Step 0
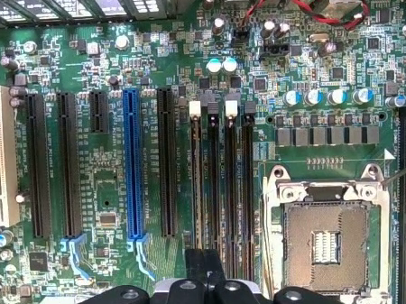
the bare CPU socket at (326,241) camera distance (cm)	22.3
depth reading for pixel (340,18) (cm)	21.7
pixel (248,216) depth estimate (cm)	22.0
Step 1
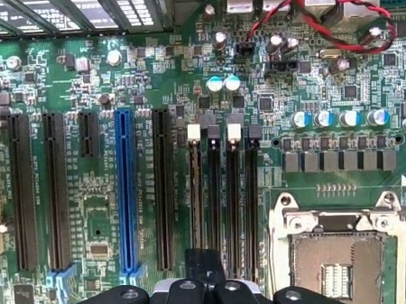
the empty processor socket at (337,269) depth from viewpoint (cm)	20.4
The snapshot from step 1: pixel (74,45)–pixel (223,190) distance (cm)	11.7
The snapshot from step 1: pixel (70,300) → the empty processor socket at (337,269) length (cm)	15.6
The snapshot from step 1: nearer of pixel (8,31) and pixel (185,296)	pixel (185,296)
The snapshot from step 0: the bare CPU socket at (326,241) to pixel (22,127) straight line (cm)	20.2
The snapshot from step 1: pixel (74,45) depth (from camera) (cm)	19.7
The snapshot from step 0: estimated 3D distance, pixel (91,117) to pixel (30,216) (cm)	7.7
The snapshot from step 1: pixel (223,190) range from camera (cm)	20.0
